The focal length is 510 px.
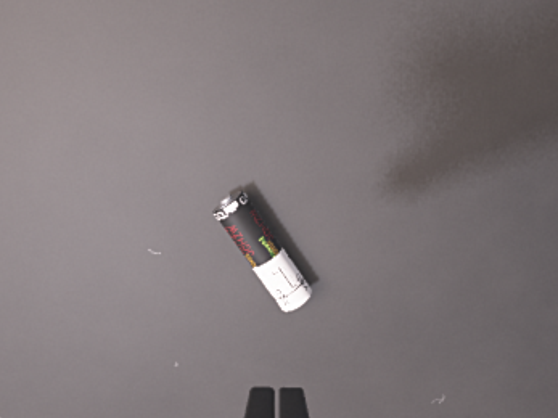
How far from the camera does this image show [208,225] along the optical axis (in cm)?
20.5

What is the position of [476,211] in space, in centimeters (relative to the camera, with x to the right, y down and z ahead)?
(7.8, 0.2, 20.1)

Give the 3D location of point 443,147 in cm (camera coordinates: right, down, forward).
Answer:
(6.2, -2.2, 19.5)

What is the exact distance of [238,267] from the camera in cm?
21.0

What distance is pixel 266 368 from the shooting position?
0.223 meters

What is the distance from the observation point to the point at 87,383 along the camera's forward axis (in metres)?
0.227

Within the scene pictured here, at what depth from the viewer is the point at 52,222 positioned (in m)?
0.206

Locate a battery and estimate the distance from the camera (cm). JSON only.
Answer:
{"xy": [262, 249], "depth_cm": 19.2}

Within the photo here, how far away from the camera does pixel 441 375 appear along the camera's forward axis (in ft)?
0.728

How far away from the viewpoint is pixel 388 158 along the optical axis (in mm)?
196

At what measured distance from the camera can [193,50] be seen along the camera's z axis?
187 mm
